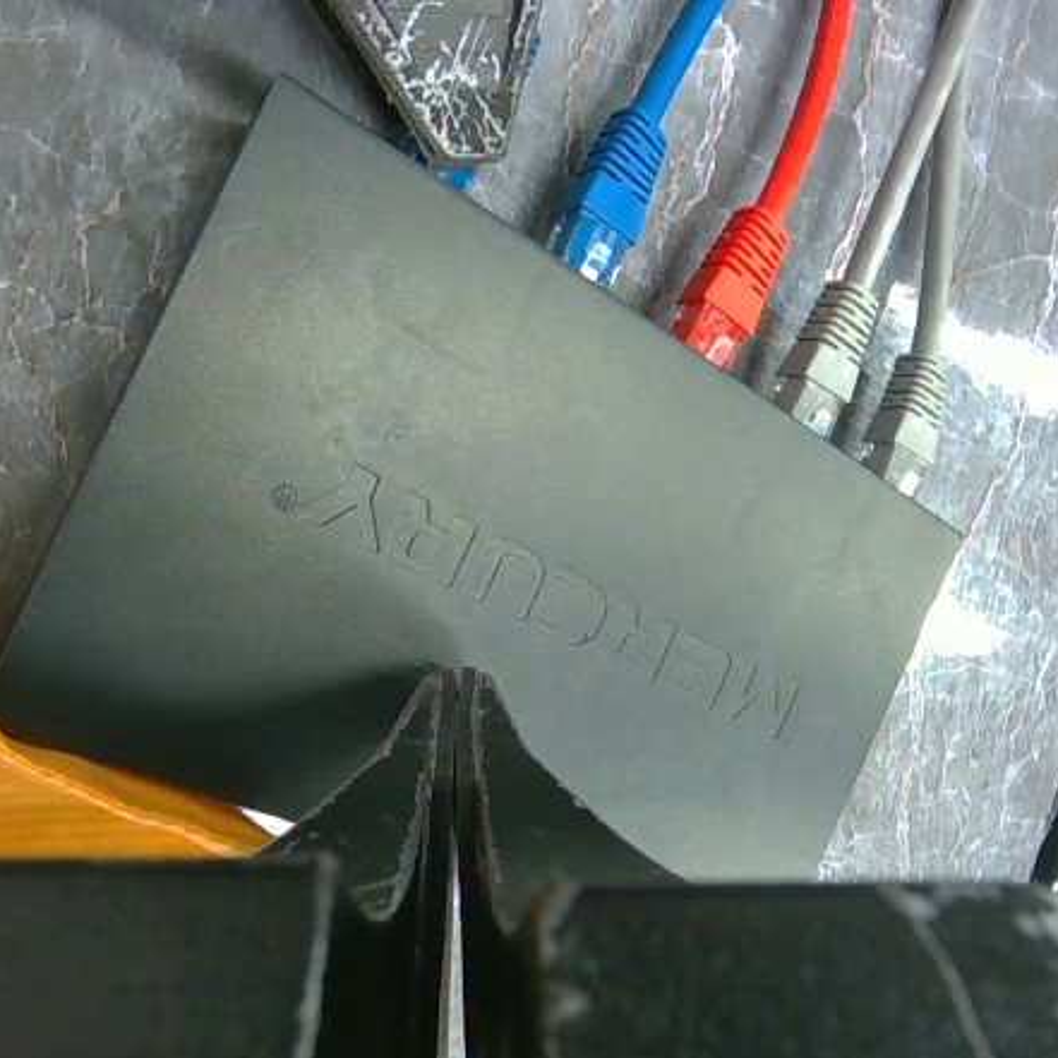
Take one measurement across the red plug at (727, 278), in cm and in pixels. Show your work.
Actual size ≈ 1.4 cm
Opposite edges: (704, 263), (764, 302)
Size in pixels = √((764 − 704)² + (302 − 263)²) = 72 px
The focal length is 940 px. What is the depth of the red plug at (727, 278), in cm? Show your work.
Distance from the camera = focal length × actual size ÷ size in pixels = 940 × 1.4 ÷ 72 = 18.3 cm
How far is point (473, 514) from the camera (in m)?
0.151
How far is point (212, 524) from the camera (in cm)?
13.5
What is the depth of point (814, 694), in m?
0.186
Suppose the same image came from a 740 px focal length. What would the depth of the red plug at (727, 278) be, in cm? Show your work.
Distance from the camera = focal length × actual size ÷ size in pixels = 740 × 1.4 ÷ 72 = 14.4 cm
